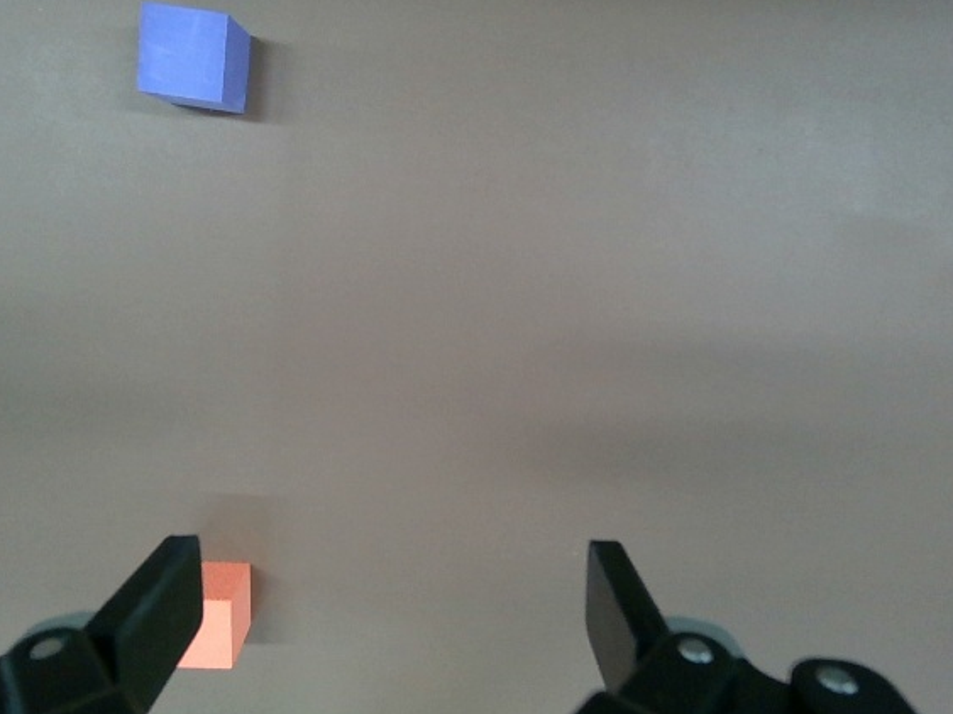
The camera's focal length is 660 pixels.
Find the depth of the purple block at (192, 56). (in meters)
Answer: 0.454 m from the camera.
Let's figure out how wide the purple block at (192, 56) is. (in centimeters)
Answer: Looks like 7.7 cm.
